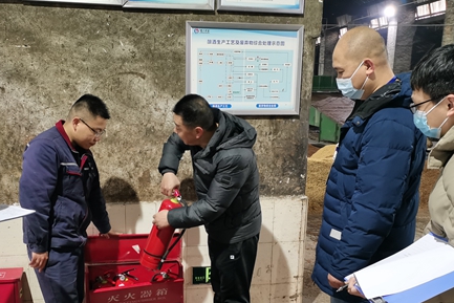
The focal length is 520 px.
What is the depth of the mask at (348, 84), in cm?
206.0
